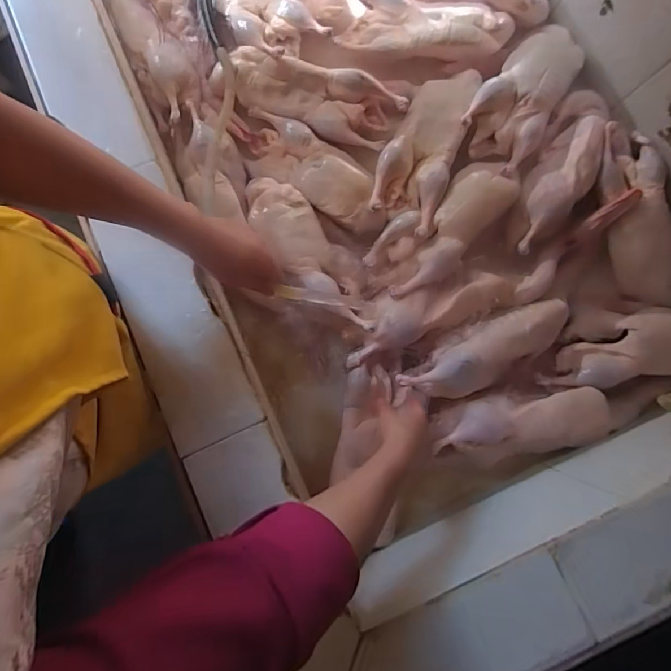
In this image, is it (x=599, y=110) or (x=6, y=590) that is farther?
(x=599, y=110)

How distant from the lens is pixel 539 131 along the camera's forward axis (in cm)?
70.5

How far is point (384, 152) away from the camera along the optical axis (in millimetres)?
675

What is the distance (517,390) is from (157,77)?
732mm

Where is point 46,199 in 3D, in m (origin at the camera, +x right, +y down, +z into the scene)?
(-0.239, -0.113, 0.334)

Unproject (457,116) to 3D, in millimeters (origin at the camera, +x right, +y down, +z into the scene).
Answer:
(187, -347, 679)

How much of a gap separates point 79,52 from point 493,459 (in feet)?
2.562

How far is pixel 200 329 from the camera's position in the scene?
18.84 inches

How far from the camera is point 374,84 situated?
681 millimetres

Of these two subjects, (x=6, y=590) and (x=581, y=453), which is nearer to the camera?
(x=6, y=590)

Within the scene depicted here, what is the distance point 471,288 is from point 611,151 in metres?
0.327

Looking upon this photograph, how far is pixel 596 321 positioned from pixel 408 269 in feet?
0.964

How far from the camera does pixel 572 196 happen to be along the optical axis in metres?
0.689

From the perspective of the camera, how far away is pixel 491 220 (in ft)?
2.230

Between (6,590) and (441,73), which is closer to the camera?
(6,590)

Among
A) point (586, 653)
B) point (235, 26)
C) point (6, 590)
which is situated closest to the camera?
point (6, 590)

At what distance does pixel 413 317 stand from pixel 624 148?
44.7cm

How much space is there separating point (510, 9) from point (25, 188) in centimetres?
77.8

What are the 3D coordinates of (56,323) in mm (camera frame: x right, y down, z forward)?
(-162, -8, 240)

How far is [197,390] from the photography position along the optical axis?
0.466 metres

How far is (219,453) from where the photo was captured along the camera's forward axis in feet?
1.555

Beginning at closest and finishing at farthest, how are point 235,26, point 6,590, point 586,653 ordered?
point 6,590 → point 586,653 → point 235,26

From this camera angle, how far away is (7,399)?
0.191 m
